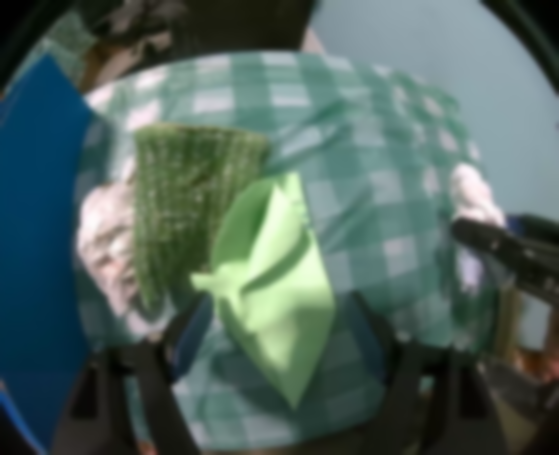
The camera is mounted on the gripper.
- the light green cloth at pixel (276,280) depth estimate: 12 cm.
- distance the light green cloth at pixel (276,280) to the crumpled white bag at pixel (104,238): 10 cm.
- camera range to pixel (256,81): 16 cm.
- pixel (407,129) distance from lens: 17 cm.
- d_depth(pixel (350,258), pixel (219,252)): 3 cm.
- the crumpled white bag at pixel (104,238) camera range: 9 cm.
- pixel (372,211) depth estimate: 15 cm.
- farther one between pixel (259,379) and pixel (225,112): Pixel (225,112).
